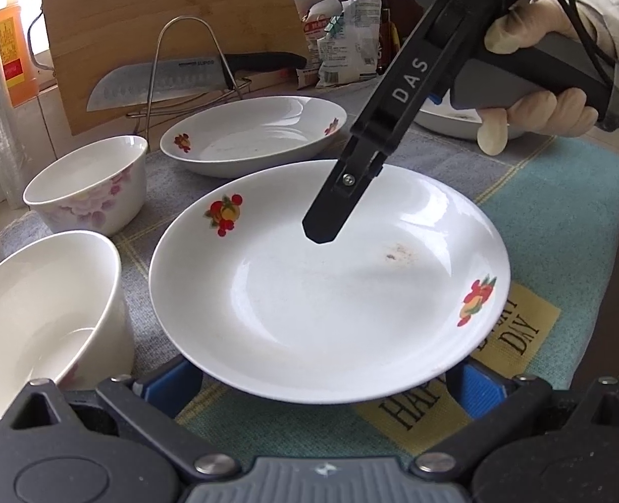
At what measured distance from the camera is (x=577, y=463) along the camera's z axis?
4.7cm

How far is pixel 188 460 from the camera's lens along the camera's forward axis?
6.2 centimetres

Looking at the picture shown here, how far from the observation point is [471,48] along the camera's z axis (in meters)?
0.158

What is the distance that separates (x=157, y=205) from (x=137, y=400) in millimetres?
245

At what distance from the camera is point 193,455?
2.51 inches

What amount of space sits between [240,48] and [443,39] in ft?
1.294

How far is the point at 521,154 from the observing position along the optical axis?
0.336 meters

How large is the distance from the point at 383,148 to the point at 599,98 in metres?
0.145

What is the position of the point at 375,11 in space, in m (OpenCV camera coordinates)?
(0.105, -0.397, 0.525)

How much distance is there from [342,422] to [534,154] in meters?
0.343

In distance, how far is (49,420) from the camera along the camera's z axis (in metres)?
0.077

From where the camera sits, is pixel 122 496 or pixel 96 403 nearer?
pixel 122 496

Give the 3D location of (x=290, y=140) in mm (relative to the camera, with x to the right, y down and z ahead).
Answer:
(-20, -113, 371)

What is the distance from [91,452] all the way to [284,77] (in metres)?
0.627

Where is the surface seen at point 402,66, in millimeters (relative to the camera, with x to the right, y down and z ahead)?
(35, -73, 132)

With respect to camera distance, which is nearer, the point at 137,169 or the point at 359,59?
the point at 137,169

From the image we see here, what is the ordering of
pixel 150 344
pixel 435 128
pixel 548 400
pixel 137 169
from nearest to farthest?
1. pixel 548 400
2. pixel 150 344
3. pixel 137 169
4. pixel 435 128

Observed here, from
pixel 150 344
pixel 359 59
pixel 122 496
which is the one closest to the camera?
pixel 122 496

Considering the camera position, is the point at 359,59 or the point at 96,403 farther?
the point at 359,59

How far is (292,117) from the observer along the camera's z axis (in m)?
0.399

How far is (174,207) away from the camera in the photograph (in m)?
0.293

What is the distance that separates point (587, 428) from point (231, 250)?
0.186 meters

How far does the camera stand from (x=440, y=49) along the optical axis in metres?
0.129
